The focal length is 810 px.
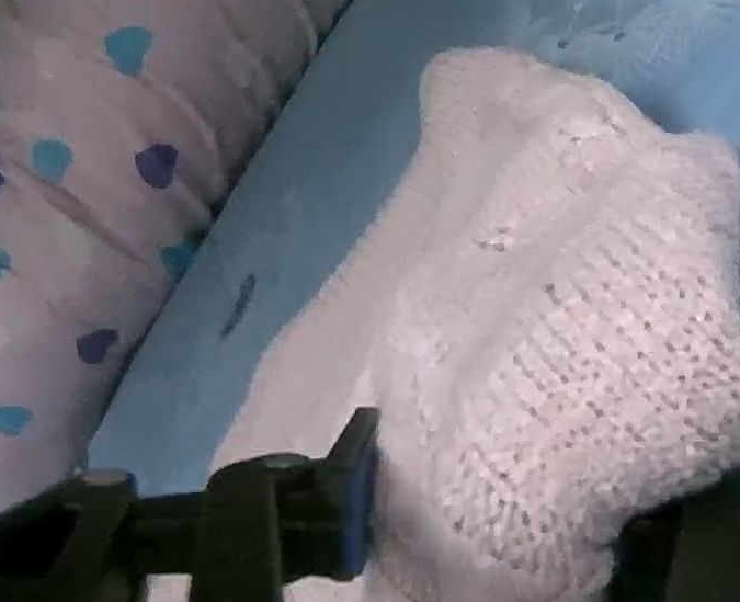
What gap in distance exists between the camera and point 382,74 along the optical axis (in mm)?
486

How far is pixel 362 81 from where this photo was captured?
1.738 feet

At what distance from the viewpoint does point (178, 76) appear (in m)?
0.659

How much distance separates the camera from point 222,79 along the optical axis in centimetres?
67.6

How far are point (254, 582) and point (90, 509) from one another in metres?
0.025

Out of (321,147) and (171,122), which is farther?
(171,122)

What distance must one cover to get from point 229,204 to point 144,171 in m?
0.085

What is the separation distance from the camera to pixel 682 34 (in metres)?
0.196

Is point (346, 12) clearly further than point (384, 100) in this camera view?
Yes

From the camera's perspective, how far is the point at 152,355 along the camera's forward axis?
2.329ft

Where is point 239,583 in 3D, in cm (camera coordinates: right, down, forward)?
(-1.3, 2.7, 7.3)

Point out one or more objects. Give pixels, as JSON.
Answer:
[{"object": "knit", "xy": [570, 344]}]

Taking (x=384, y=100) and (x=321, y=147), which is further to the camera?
(x=321, y=147)

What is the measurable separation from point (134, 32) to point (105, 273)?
21.6 centimetres

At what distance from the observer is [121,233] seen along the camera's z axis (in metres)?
0.706

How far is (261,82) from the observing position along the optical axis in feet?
2.292

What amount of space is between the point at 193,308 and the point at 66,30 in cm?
26.3

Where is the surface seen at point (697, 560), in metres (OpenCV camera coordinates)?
(0.031, 0.026, 0.072)
